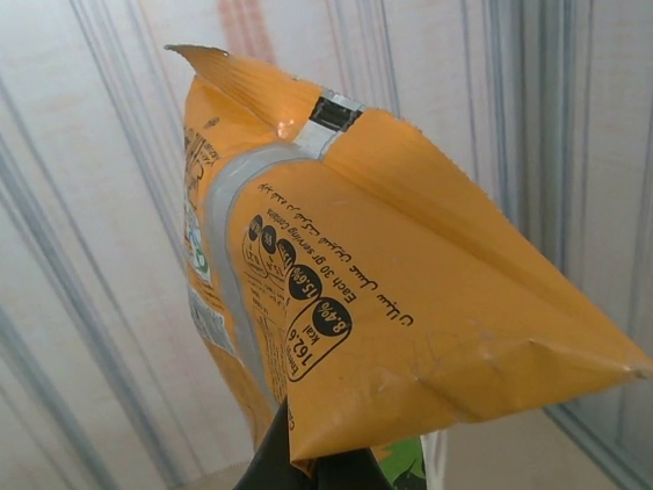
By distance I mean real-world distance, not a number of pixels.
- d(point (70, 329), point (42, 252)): 0.10 m
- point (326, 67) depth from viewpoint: 0.47 m
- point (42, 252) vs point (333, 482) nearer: Point (333, 482)
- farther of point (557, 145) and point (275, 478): Point (557, 145)
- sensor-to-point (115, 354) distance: 0.54 m
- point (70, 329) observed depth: 0.51 m
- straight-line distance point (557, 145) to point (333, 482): 0.56 m
